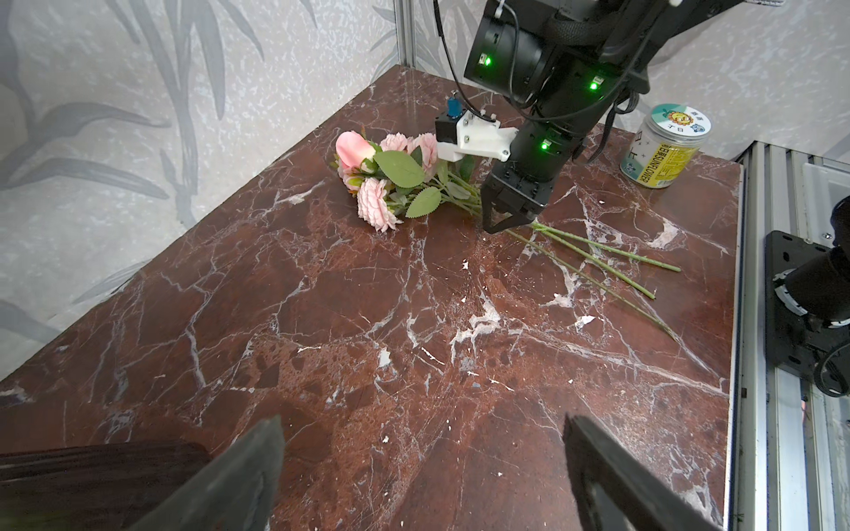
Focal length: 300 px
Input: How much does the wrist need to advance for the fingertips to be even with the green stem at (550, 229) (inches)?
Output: Around 13.5in to go.
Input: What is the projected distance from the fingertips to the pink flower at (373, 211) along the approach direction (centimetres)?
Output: That'd be 33.0cm.
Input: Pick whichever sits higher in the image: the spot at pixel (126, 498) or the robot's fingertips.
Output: The robot's fingertips are higher in the image.
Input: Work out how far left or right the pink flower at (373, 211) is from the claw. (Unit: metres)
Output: Just about 0.068m to the left.
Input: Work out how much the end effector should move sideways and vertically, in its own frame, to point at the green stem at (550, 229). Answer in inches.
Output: It's 7.3in to the right and 2.5in down.
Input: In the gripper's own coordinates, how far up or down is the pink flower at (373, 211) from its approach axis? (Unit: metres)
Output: You'd move 0.035m down.
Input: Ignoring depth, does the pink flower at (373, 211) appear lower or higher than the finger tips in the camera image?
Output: In the camera image, the pink flower at (373, 211) appears higher than the finger tips.
